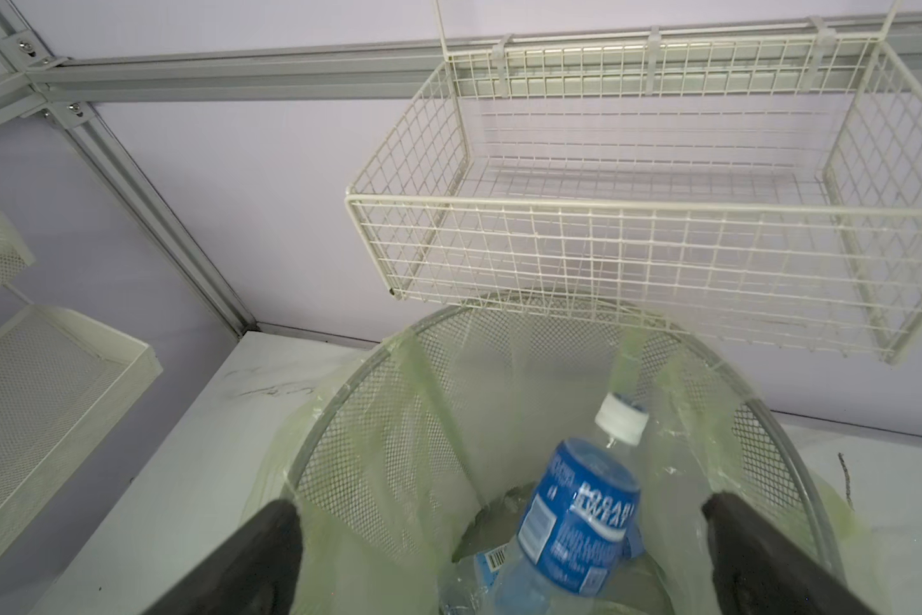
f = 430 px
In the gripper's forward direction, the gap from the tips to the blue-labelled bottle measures 83 millimeters.
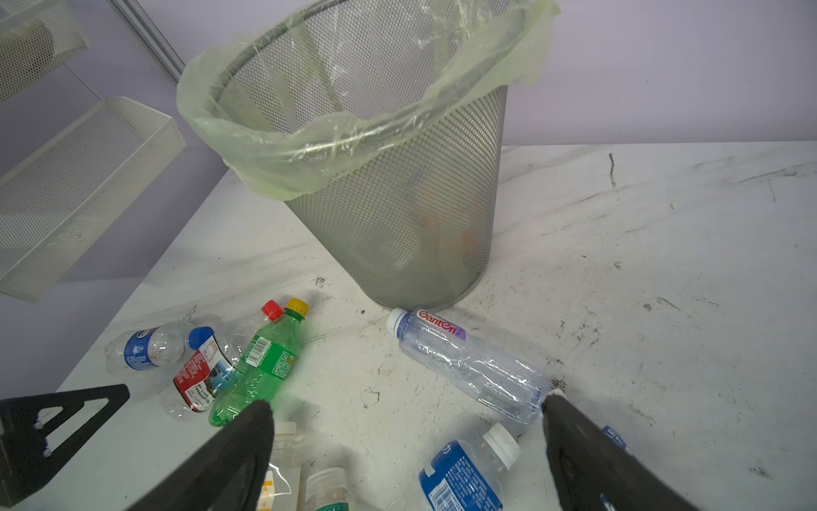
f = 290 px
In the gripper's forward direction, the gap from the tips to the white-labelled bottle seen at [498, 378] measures 138 millimeters.
